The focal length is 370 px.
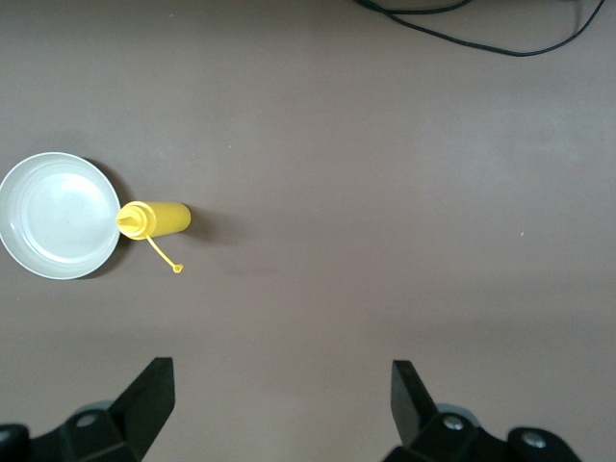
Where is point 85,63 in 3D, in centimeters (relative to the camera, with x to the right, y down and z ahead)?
(-35.2, -26.5, 57.6)

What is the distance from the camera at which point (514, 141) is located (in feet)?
1.88

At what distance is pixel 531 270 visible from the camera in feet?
1.94

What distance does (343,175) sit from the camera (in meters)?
0.58

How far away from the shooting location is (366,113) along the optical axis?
1.884 ft

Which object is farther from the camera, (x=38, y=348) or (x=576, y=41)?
(x=38, y=348)

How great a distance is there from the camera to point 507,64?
1.849 ft

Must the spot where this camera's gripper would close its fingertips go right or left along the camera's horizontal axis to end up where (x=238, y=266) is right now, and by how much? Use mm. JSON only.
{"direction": "left", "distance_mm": 105}

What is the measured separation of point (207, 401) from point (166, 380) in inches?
21.28

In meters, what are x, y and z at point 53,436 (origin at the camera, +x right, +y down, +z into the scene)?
(-0.071, 0.056, 0.102)

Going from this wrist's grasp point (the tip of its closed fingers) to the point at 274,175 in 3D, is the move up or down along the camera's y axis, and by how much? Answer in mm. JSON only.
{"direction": "up", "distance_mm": 149}

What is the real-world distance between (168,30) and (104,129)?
0.18 m

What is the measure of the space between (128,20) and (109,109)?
0.14m

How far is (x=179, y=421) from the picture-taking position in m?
0.62

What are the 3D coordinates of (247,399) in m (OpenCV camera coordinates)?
(-0.104, 0.280, 0.619)

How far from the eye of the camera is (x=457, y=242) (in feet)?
1.93

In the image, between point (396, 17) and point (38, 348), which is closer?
point (396, 17)

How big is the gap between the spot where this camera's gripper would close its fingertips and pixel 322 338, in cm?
45.8

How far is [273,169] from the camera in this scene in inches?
22.97

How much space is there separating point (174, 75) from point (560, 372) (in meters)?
0.78

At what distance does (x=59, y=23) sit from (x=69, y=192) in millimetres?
259

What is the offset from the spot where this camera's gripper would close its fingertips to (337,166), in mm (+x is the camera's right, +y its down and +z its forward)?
(53, -164, 418)

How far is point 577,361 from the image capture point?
0.60 metres

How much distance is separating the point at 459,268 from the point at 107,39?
0.66 meters
